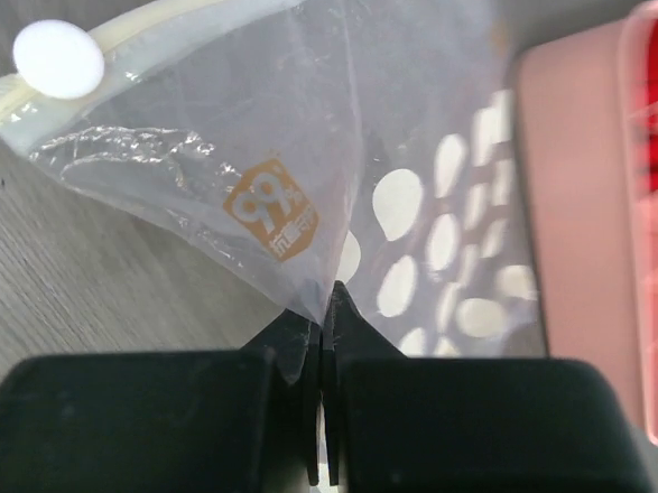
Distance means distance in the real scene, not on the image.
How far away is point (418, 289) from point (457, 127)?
0.338ft

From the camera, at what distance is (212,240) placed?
20.0cm

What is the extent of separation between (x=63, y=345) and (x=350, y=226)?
0.142 meters

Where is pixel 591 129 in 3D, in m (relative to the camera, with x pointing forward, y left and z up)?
(0.264, -0.161, 0.072)

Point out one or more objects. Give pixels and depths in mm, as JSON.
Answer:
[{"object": "zipper", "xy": [197, 12], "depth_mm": 179}, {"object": "white slider", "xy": [57, 58], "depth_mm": 154}]

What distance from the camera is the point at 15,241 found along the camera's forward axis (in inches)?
6.41

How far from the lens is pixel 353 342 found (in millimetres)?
91

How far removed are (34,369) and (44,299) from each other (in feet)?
0.534

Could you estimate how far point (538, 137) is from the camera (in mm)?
301

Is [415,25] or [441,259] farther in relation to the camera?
[441,259]

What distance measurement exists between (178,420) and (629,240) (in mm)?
309

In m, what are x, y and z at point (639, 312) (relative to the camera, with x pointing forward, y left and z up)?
(0.281, -0.202, -0.043)

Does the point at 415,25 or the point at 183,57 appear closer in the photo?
the point at 183,57

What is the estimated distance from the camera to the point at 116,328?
187 mm

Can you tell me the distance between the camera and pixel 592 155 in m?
0.270

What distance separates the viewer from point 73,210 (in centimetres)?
17.1

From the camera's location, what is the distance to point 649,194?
26.4cm

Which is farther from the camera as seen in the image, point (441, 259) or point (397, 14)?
point (441, 259)
